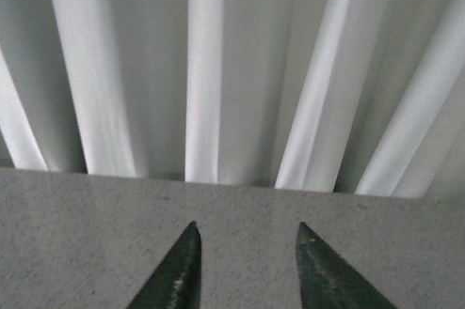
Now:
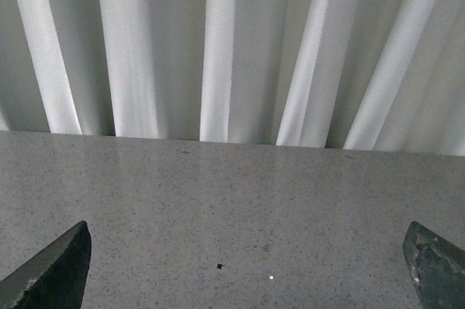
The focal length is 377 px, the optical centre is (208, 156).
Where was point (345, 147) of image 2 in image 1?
[358, 193]
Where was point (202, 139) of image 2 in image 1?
[188, 180]
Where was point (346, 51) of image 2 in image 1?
[363, 84]
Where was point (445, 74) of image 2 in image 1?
out of view
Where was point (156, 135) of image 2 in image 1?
[134, 174]
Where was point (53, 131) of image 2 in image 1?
[16, 166]
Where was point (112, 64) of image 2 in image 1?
[76, 95]
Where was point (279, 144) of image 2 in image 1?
[278, 187]
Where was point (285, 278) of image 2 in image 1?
out of view
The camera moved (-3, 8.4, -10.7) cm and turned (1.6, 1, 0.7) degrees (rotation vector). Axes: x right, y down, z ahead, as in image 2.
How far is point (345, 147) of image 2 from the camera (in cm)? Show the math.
In image 1: (358, 193)
Lens distortion: small
Without the rotation = (358, 193) rotated by (-1.6, -1, -0.7) degrees = (351, 202)
Parallax in y = 202 - 147 = 55 px
Pixels from centre = 202 - 156 = 46 px
Depth = (focal length · move down - pixels from centre · move ahead) / parallax = (377 · 8.4 - 46 · (-10.7)) / 55 = (3166.8 - (-492.2)) / 55 = 3659 / 55 = 66.5 cm
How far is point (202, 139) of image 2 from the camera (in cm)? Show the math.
In image 1: (188, 180)
Lens distortion: small
Without the rotation = (188, 180) rotated by (-1.6, -1, -0.7) degrees = (182, 191)
Parallax in y = 191 - 139 = 52 px
Pixels from centre = 191 - 156 = 35 px
Depth = (focal length · move down - pixels from centre · move ahead) / parallax = (377 · 8.4 - 35 · (-10.7)) / 52 = (3166.8 - (-374.5)) / 52 = 3541.3 / 52 = 68.1 cm
